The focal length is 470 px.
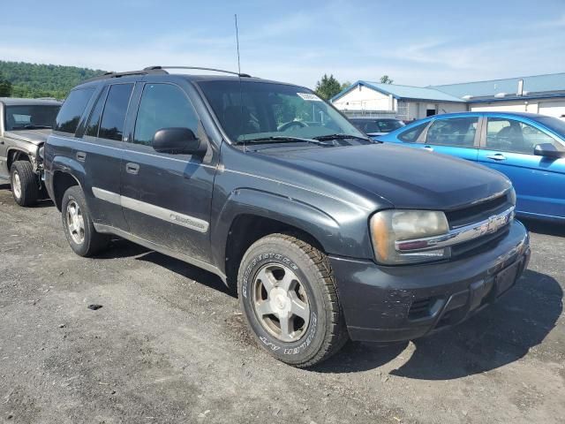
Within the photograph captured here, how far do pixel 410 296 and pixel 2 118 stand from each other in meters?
8.49

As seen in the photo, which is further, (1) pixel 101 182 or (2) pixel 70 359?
(1) pixel 101 182

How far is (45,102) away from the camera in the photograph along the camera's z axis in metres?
9.02

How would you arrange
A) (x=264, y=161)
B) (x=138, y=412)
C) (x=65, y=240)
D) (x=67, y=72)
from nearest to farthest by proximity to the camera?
(x=138, y=412), (x=264, y=161), (x=65, y=240), (x=67, y=72)

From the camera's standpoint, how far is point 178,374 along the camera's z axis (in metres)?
2.90

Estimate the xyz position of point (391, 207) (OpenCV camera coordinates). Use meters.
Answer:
(0.57, -0.03, 2.50)

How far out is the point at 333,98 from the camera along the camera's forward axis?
4959 centimetres

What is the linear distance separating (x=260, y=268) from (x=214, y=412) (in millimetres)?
876

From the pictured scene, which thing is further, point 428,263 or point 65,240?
point 65,240

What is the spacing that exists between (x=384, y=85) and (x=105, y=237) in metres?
43.3

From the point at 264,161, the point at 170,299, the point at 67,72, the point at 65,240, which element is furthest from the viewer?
the point at 67,72

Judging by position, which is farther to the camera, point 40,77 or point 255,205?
point 40,77

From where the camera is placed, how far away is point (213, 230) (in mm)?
3281

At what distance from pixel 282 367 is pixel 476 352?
1.28m

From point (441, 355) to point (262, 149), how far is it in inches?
71.1

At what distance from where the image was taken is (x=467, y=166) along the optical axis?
3.37 metres

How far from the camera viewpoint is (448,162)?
11.2 feet

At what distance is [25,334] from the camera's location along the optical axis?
344 centimetres

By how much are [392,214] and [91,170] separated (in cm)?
314

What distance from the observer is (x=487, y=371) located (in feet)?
9.51

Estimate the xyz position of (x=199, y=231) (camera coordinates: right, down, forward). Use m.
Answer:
(-0.59, 0.14, 3.41)

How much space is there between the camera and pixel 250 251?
3.04m

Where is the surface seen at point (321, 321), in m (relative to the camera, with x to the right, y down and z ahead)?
(0.22, 0.62, 2.68)
